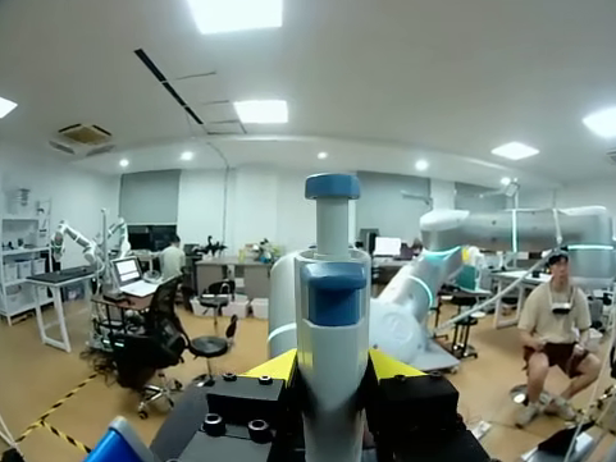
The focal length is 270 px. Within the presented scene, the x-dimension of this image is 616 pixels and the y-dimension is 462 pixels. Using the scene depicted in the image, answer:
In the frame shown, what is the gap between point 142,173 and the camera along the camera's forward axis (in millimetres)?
5224

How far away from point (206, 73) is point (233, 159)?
273.6 centimetres

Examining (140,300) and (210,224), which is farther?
(210,224)

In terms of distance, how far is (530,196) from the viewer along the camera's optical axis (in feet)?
16.041

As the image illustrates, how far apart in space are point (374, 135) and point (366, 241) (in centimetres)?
232.2

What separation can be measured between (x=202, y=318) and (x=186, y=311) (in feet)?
1.391

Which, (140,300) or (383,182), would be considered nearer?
(140,300)

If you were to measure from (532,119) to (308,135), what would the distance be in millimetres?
3018

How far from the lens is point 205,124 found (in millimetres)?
3288

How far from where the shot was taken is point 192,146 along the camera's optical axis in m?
3.826

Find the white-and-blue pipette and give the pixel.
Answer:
(331,315)

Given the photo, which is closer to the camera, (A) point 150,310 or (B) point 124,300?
(A) point 150,310

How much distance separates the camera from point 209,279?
378.9cm

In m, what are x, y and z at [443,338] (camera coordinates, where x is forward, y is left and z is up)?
(2.768, -1.609, -1.276)

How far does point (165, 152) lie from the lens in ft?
13.064

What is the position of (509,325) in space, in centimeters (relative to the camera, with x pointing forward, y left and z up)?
(296.7, -289.8, -134.1)

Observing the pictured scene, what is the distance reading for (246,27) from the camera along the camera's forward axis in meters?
1.413

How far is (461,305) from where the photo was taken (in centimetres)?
248.9
